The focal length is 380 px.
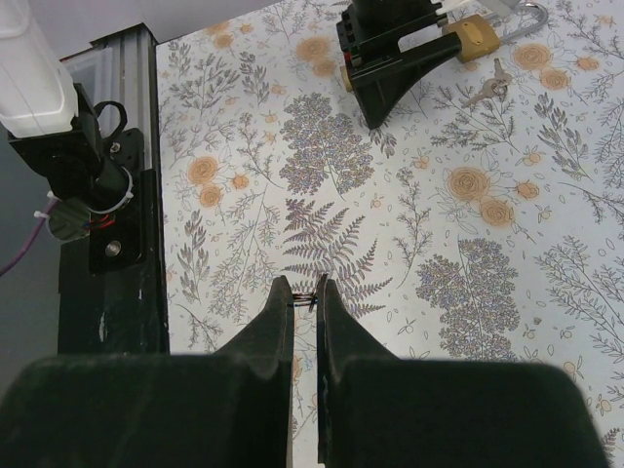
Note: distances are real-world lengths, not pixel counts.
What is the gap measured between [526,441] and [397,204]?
14.75 inches

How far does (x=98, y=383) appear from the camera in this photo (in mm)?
33

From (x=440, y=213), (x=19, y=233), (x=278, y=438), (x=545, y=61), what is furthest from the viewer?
(x=19, y=233)

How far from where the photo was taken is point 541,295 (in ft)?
1.087

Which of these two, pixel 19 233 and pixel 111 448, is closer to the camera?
pixel 111 448

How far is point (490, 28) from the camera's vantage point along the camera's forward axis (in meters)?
0.440

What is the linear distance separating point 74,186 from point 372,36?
0.331 meters

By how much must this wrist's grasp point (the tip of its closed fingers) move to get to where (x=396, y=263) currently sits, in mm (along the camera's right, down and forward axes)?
(82, 5, 221)

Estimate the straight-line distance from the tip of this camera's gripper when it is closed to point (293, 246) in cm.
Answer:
25.2

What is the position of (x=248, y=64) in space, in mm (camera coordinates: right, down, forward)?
(-88, -238, 522)

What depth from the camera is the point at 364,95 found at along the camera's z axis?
373 millimetres

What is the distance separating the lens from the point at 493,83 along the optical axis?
16.47 inches

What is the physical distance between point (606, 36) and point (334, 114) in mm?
310

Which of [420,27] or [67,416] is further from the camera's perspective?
[420,27]

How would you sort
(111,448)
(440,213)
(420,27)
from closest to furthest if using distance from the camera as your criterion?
(111,448) → (420,27) → (440,213)

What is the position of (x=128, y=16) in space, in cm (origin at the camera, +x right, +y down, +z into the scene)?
(-28.4, -34.3, 58.5)

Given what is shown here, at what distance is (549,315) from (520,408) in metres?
0.350

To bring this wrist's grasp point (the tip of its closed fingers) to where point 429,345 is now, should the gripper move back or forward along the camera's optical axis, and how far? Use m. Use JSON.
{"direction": "forward", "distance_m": 0.186}

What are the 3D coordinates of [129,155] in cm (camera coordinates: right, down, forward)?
(-23.8, -10.8, 49.5)

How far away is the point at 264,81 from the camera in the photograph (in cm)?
50.3

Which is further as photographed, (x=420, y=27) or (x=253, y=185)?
(x=253, y=185)

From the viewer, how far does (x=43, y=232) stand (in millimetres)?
485

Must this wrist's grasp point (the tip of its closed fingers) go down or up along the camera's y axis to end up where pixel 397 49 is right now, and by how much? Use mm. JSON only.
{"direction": "up", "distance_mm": 189}

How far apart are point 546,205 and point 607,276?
8.0 cm

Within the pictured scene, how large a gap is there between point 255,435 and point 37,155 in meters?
0.405

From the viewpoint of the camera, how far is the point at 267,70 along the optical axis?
51.0cm

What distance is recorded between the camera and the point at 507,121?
405 mm
